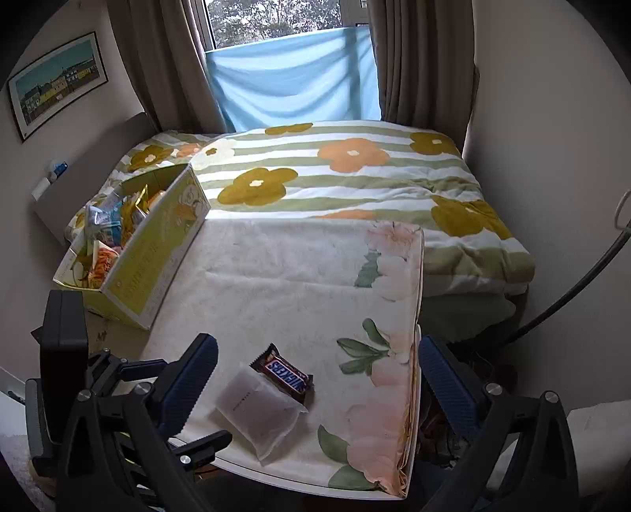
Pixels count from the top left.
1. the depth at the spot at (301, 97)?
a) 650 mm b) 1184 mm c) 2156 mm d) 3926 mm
b
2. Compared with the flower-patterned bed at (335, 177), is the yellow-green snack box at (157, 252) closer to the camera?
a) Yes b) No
a
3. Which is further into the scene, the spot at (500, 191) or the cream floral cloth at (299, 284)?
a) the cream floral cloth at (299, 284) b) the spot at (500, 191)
b
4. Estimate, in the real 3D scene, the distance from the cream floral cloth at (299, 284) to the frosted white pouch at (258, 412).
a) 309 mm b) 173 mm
b
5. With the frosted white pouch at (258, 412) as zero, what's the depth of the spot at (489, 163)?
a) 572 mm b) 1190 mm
a
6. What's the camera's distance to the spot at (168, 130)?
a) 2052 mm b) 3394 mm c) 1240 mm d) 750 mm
c
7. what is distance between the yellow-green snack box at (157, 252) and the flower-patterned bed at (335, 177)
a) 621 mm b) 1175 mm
a
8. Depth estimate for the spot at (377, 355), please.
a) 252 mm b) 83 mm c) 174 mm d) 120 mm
a
